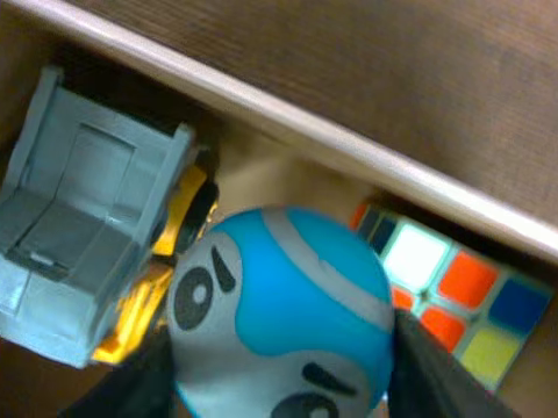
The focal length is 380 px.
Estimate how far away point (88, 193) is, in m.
0.112
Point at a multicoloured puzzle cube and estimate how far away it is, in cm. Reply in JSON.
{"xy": [459, 292], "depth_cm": 12.0}
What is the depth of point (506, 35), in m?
0.164
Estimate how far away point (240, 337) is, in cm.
7.9
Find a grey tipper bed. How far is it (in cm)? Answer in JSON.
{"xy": [77, 267], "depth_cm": 10.6}
